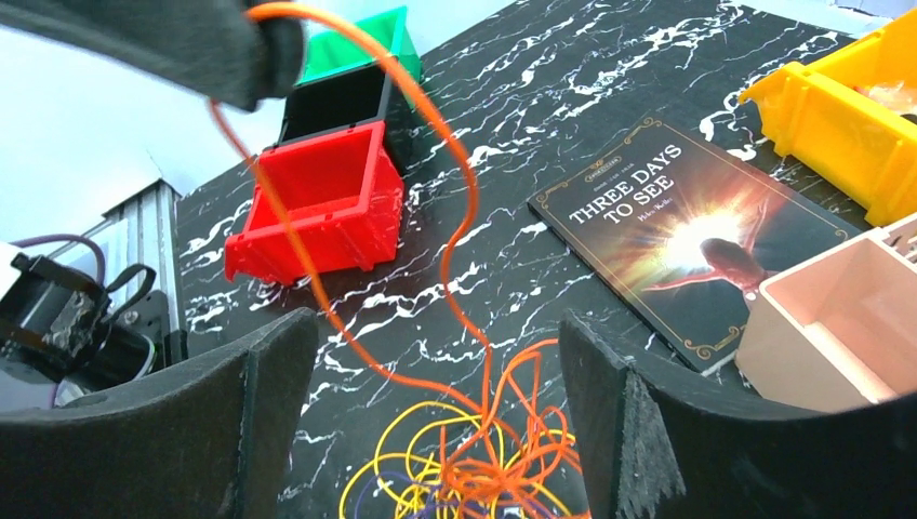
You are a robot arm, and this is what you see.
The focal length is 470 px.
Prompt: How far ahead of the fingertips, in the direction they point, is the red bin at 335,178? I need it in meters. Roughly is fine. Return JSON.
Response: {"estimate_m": 0.31}

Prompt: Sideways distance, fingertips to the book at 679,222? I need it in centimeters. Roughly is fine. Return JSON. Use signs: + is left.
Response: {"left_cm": -18}

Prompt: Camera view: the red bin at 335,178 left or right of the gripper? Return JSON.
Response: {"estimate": "left"}

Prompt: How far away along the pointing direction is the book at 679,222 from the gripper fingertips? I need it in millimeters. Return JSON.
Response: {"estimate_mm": 176}

